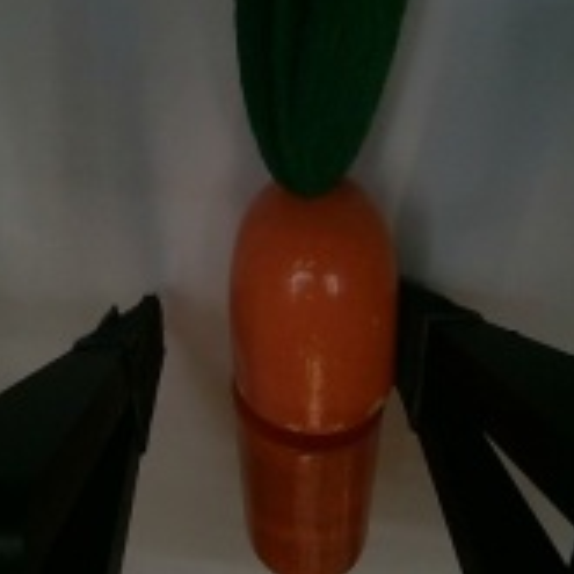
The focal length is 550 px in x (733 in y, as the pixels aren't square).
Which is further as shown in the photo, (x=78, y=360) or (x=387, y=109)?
(x=387, y=109)

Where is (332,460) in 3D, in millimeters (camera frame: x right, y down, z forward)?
(10, 30, 128)

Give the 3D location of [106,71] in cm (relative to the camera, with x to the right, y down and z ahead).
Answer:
(-4.7, -4.2, 13.8)

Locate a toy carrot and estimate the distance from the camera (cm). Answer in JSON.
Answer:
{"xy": [311, 328], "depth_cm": 11.8}

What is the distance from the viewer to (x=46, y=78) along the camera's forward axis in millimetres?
141

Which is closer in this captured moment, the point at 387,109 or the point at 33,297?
the point at 387,109

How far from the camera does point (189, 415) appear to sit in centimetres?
18.1

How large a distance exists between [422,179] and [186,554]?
0.458 feet

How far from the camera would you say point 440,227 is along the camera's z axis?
0.475ft

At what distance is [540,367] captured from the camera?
0.097 m

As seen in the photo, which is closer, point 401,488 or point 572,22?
point 572,22

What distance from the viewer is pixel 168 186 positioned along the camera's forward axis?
149 mm

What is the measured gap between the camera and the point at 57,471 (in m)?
0.078

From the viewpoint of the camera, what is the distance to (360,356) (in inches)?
4.79

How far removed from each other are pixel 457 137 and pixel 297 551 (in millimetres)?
87

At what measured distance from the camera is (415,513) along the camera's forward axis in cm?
18.5

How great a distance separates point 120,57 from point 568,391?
11.4 cm

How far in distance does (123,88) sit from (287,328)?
0.066m
